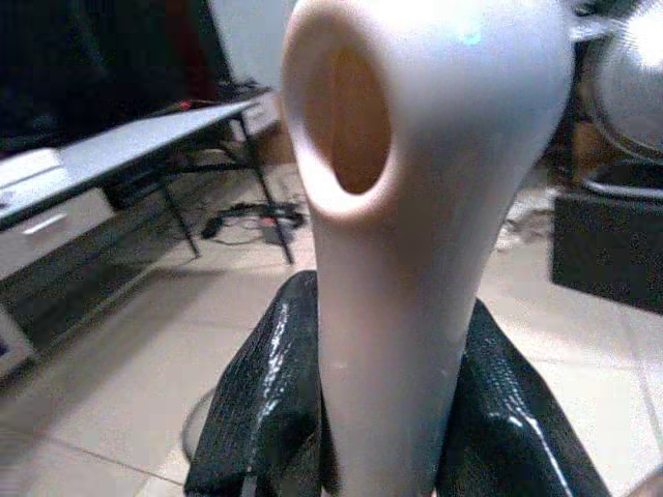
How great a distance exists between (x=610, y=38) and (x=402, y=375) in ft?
3.753

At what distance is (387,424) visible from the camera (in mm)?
60

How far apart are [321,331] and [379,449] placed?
0.020 m

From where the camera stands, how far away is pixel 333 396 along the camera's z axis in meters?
0.063

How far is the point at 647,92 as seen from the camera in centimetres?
88.5

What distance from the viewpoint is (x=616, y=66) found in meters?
0.909

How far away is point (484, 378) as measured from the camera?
0.059m

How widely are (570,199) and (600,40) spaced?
353 mm

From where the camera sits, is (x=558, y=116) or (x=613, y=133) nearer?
(x=558, y=116)

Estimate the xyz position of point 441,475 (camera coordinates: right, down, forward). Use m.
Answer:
(0.017, 0.036, 0.067)

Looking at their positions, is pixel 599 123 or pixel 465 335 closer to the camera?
pixel 465 335

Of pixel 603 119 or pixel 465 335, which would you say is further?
pixel 603 119

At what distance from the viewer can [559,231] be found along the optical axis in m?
1.024

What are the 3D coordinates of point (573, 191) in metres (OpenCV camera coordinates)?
(0.570, -0.137, 0.992)

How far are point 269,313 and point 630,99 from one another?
1116mm

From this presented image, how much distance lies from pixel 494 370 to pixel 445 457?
0.017 meters

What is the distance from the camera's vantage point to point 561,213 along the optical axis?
1.000m

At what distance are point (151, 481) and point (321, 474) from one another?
1030mm

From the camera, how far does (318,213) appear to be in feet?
0.190

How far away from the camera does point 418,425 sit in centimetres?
6.0

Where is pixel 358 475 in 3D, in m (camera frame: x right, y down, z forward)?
(0.004, 0.036, 0.066)
